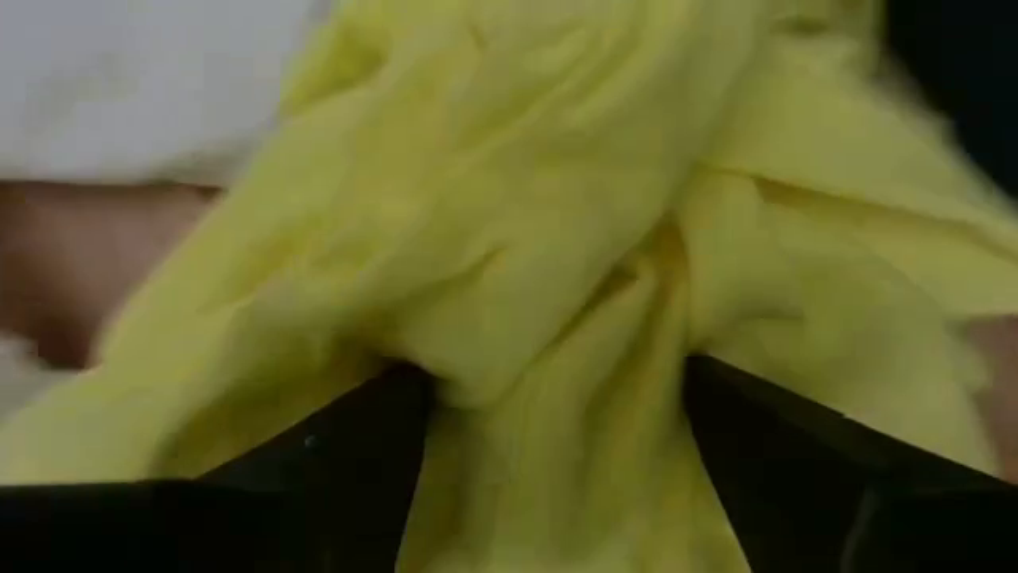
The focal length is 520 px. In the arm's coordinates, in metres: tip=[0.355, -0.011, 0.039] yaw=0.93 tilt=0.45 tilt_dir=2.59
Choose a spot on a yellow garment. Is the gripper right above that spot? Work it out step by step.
Yellow garment: pixel (525, 239)
Where the gripper would land: (568, 376)
Offset right in the image ≈ -0.008 m
Offset up in the image ≈ 0.026 m
Image right, in the arm's axes = (cos(yaw), sin(yaw)) = (cos(0.93), sin(0.93)) = (0.598, 0.802)
Image up, in the arm's axes = (-sin(yaw), cos(yaw)) = (-0.802, 0.598)
Move = offset right × image right + offset up × image up = -0.008 × (0.598, 0.802) + 0.026 × (-0.802, 0.598) = (-0.026, 0.009) m
Target = tip + move = (0.355, -0.011) + (-0.026, 0.009) = (0.329, -0.002) m
Distance to move = √((-0.026)² + 0.009²) = 0.028 m
Lined up (within 0.02 m)? 0.028 ≥ 0.02, so no
